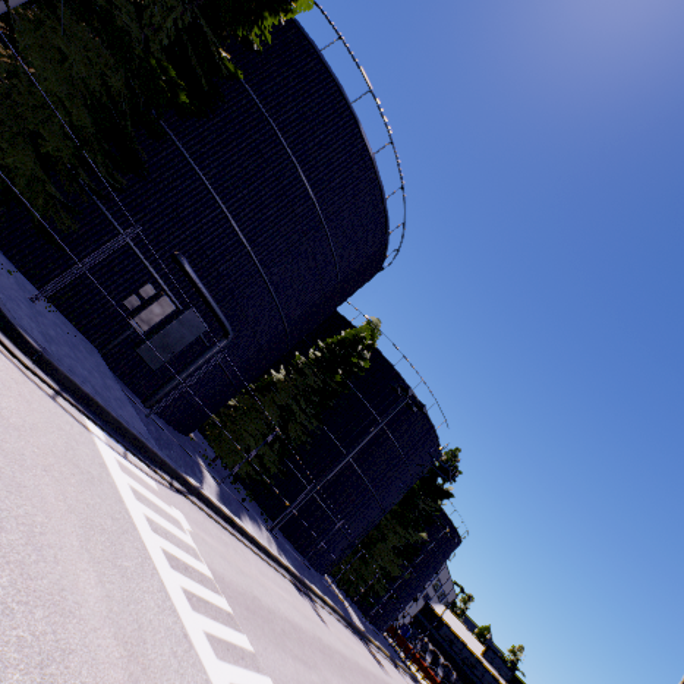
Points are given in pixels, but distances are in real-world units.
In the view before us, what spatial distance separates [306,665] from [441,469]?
26.5 meters

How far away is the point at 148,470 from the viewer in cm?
997

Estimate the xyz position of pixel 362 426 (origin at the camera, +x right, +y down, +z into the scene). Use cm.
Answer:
(112, 532, 3113)

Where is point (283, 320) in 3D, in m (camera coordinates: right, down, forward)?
(-2.49, -0.98, 18.97)

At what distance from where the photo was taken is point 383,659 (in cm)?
2974

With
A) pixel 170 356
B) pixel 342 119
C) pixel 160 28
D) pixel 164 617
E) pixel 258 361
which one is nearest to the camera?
pixel 164 617

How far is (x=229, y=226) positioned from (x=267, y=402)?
1040 centimetres

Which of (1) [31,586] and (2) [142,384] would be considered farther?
(2) [142,384]

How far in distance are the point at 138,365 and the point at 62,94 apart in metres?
8.50

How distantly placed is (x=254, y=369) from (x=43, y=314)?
34.8 feet

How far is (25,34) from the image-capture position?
8354 millimetres

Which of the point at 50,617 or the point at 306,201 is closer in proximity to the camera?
the point at 50,617

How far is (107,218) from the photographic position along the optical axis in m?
13.3

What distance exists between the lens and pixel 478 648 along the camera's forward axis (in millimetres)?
82940

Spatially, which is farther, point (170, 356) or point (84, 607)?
point (170, 356)

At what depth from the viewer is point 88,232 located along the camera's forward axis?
1316 centimetres

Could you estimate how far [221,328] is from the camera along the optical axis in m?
16.4

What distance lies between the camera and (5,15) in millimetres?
8233

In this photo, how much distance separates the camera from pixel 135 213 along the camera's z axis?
1367 centimetres

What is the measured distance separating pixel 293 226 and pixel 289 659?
12.7m

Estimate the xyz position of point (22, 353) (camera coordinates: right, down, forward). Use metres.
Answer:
(-5.37, 0.18, 7.41)

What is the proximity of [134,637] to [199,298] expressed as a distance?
12179 millimetres

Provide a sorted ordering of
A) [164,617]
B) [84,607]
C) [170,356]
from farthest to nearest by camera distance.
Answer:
[170,356]
[164,617]
[84,607]
